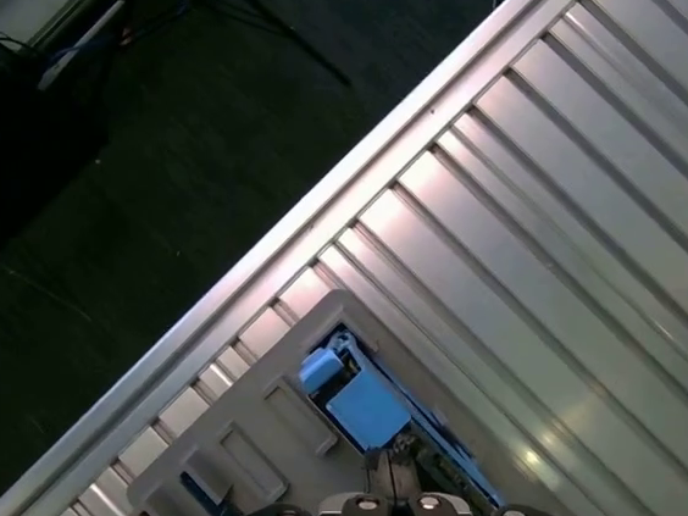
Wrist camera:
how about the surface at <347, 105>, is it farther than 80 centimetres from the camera Yep
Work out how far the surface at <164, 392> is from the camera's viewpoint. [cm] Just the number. 33.4
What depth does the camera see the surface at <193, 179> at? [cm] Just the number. 110.8
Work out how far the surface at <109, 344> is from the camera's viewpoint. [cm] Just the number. 110.1
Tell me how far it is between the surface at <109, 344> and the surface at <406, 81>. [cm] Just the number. 90.5
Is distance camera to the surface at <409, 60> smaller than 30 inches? Nope
